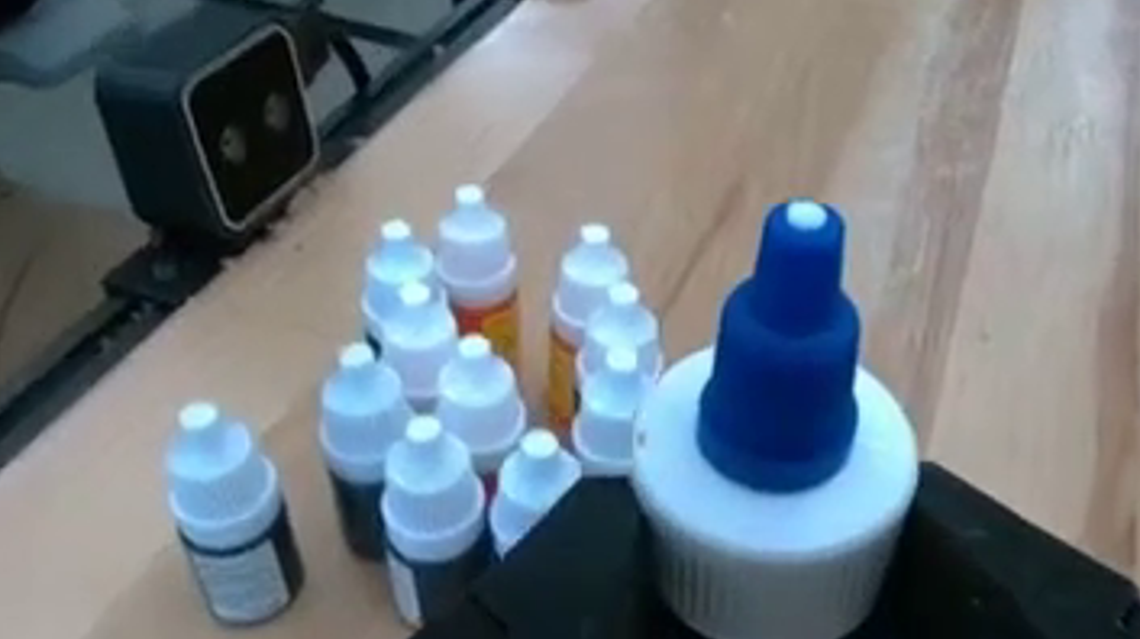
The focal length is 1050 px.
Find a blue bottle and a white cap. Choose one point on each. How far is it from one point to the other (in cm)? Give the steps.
Blue bottle: pixel (776, 443), depth ≈ 9.0 cm
White cap: pixel (534, 466), depth ≈ 17.8 cm
Difference in the image plane ≈ 3.4 cm
Depth difference = 17.8 − 9.0 = 8.8 cm
Distance = √(difference in the image plane² + depth difference²) = √(3.4² + 8.8²) = 9.4 cm
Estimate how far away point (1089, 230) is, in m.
0.312
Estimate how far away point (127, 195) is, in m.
0.268
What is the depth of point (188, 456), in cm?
17.6
